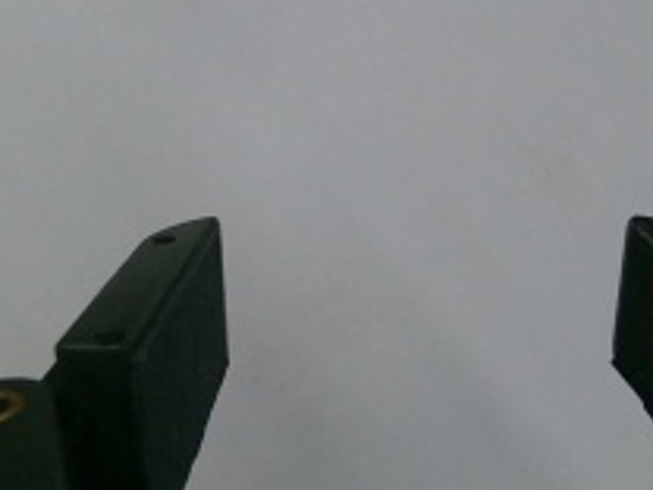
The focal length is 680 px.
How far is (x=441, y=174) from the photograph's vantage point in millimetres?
255

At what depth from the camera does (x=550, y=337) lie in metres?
0.235

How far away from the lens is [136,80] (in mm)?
235

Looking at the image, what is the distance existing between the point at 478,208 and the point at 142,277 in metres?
0.187

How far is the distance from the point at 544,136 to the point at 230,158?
0.135m

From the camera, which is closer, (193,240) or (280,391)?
(193,240)

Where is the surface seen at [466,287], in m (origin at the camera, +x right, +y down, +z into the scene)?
(0.049, 0.015, 0.235)

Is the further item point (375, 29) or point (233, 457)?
point (375, 29)

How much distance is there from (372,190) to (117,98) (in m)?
0.091

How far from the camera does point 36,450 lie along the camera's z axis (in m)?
0.062

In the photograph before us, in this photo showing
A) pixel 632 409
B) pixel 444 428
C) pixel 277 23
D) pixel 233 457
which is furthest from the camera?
pixel 277 23

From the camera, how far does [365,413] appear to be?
0.666ft

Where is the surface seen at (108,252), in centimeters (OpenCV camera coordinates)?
(-6.3, 0.2, 20.3)

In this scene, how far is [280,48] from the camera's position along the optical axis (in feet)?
0.859

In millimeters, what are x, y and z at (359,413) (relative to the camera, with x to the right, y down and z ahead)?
(10, 49, 202)

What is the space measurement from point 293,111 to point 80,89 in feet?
0.238

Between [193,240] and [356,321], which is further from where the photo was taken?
[356,321]

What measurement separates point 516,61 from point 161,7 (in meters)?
0.154

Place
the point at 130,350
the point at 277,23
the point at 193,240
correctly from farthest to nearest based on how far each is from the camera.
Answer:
the point at 277,23
the point at 193,240
the point at 130,350

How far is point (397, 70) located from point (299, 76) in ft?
0.141

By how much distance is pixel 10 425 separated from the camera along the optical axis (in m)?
0.066

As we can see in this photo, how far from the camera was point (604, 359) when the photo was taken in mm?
237

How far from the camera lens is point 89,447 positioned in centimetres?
7.1
